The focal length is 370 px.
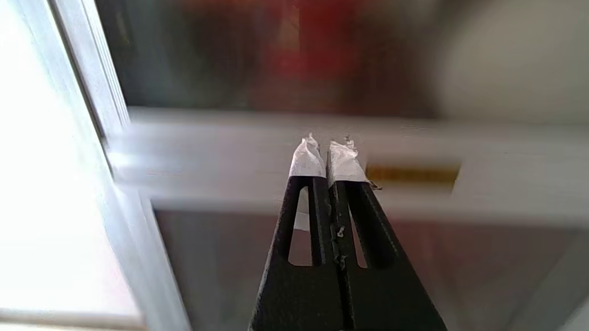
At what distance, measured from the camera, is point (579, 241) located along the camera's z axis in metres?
0.412

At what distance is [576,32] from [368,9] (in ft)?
0.554

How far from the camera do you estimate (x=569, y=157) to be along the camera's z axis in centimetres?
34.7

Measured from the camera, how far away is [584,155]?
1.131 feet

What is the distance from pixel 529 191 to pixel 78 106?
44.7cm

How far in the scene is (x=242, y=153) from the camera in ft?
1.172

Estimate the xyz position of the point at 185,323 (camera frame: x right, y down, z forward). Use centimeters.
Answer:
(-16.7, 24.3, 55.4)

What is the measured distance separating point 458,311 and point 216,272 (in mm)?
344

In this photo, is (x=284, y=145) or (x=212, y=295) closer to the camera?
(x=284, y=145)

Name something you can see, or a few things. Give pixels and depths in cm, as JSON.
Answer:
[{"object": "silver crossbar", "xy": [525, 161], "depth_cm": 35.1}]

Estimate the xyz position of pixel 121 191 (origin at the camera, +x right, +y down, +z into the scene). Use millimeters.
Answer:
(-185, 28, 388)

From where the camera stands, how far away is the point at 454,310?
515mm

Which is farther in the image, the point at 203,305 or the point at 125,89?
the point at 203,305

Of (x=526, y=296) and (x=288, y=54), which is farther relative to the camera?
(x=526, y=296)

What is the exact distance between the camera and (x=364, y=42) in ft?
0.980

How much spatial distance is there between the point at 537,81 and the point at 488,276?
0.862 ft

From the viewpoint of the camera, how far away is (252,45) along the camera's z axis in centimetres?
30.6

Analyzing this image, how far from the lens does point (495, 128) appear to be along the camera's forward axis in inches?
13.12
